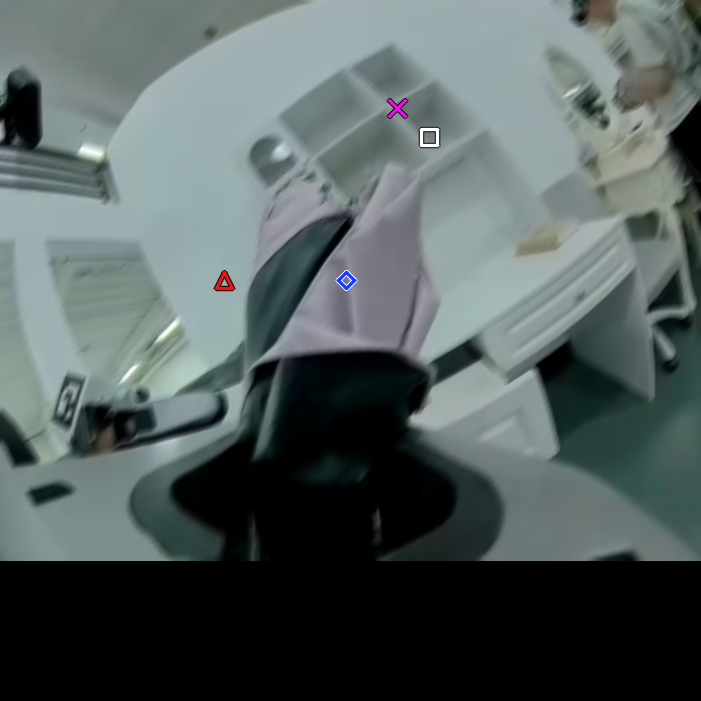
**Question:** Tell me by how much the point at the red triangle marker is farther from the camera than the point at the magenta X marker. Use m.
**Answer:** 0.37 meters

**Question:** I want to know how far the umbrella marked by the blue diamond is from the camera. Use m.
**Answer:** 0.09 meters

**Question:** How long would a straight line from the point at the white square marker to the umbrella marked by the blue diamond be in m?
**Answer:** 1.47 meters

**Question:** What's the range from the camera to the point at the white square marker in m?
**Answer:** 1.22 meters

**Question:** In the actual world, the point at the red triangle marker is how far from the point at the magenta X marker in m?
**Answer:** 1.42 meters

